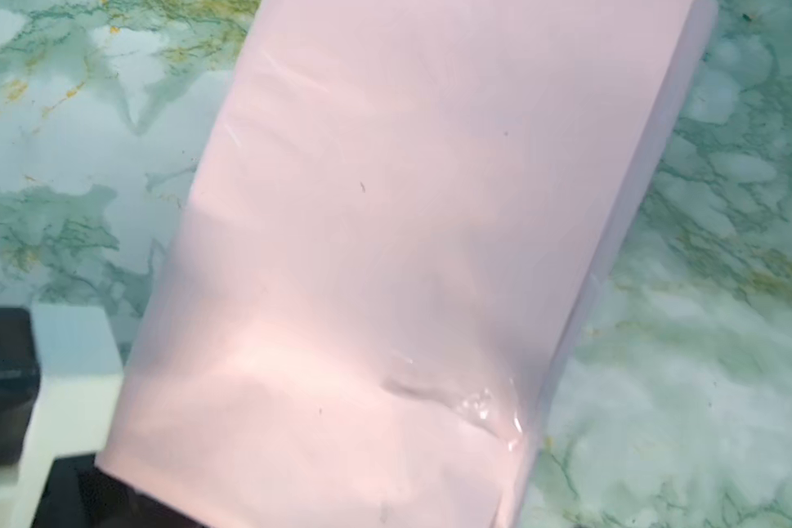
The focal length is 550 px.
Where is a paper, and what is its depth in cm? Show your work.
Pixel: (403, 197)
Edges: (198, 168), (578, 317)
Size in pixels = √((578 - 198)² + (317 - 168)²) = 408 px
Actual size ≈ 13.0 cm
Distance from the camera = focal length · actual size / size in pixels = 550 · 13.0 / 408 = 17.5 cm
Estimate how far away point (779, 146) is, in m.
0.22
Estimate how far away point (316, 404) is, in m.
0.17
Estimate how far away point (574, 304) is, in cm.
15.2
